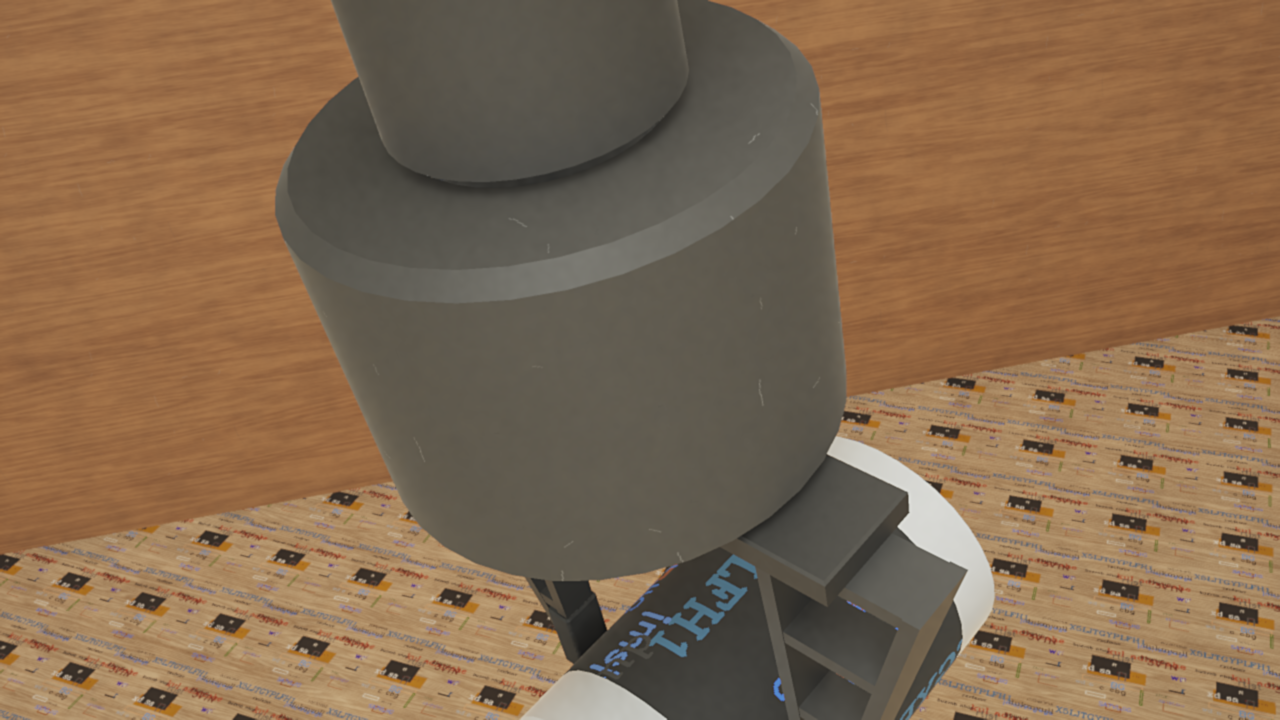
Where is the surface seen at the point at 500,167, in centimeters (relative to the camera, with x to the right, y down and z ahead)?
(-1.8, -2.5, 16.3)

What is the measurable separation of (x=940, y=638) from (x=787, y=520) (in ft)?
0.379

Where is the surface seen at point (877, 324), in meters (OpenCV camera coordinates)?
(0.410, -0.061, 2.124)

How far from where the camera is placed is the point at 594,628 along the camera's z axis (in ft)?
0.997

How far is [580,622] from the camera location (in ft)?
0.980

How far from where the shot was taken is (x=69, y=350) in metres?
1.858

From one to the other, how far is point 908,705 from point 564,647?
0.277ft

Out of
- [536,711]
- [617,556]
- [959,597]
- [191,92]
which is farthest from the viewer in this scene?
[191,92]

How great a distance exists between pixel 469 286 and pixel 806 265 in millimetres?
50

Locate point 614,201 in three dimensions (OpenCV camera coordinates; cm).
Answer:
(-0.3, -2.1, 16.1)

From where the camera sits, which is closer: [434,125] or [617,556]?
[434,125]

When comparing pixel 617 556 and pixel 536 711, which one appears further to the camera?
pixel 536 711

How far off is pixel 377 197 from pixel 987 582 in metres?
0.195

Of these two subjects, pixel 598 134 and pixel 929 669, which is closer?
pixel 598 134

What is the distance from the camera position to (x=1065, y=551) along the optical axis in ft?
5.958

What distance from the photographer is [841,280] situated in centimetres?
206.3

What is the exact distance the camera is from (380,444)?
0.644ft

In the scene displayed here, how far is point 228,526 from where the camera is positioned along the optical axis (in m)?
2.032

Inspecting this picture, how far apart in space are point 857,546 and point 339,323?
0.085 meters

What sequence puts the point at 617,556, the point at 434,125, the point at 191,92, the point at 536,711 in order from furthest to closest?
the point at 191,92, the point at 536,711, the point at 617,556, the point at 434,125

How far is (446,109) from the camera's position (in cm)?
15.8

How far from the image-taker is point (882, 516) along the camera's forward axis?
0.193 metres

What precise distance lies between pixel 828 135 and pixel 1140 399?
2.395ft
